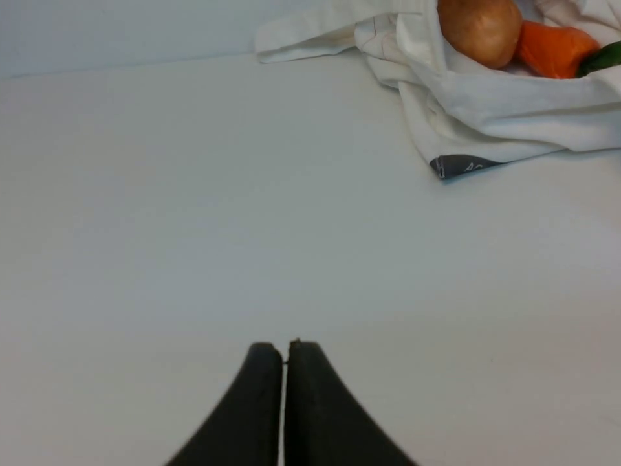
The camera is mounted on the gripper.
**Question:** Can you tell how far pixel <50, 162> is from the camera (cm)?
**Answer:** 41.3 centimetres, roughly.

**Question:** Distance of pixel <14, 444> from the lens (cm)?
**Answer:** Maybe 24.8 centimetres.

**Question:** Tell me the distance between the camera and pixel <350, 332>. Give it in cm.
**Answer:** That's 28.6 centimetres.

**Question:** i need the depth for pixel <497, 282>
Give it in cm.
**Answer:** I'd say 30.7 centimetres.

**Question:** Estimate the extra distance from the camera to pixel <255, 233> compared with pixel <174, 396>. Give it in cm.
**Answer:** Pixel <255, 233> is farther by 8.2 centimetres.

**Question:** I'd like to know the distance between pixel <255, 233> and pixel <329, 439>. Give it in cm.
**Answer:** Somewhere around 26.9 centimetres.

